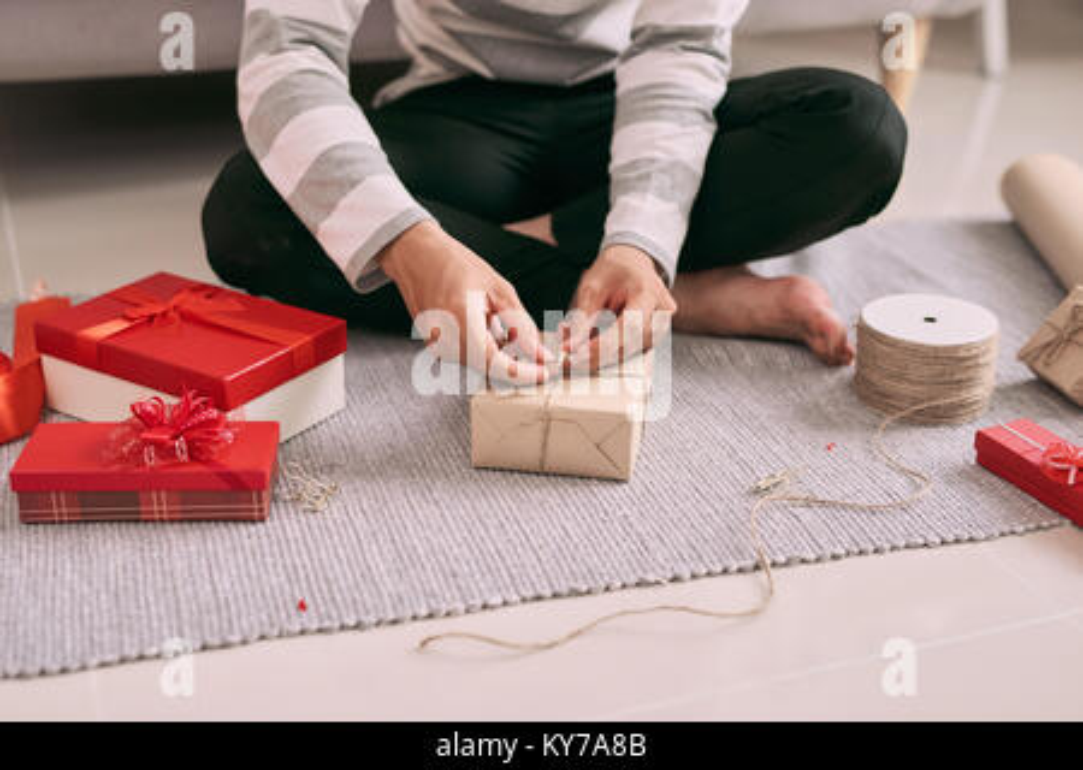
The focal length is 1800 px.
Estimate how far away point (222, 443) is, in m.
1.599
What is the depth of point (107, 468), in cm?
157.7
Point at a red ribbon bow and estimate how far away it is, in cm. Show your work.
Location: (196, 311)
Edge pixels: (80, 330), (306, 335)
Apparent size = sqrt((306 - 80)**2 + (335 - 330)**2) = 226 px
Real size ~ 22.0 cm
Depth = focal length * real size / apparent size = 1800 * 22.0 / 226 = 175.2 cm
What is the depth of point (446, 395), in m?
1.843
